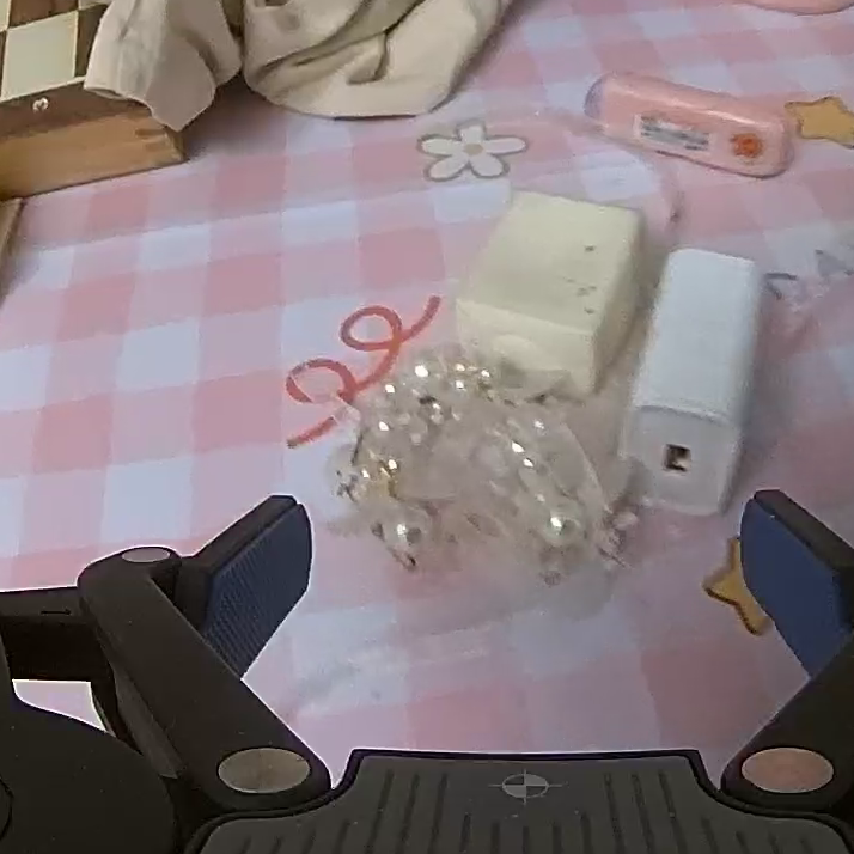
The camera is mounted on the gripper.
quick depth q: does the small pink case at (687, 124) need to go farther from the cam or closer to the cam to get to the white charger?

Closer

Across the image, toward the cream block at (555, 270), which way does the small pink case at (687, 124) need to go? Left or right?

Left

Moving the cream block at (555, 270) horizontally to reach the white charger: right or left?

Right

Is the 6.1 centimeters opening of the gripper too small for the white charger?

No

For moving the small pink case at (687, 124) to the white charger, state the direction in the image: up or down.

Down

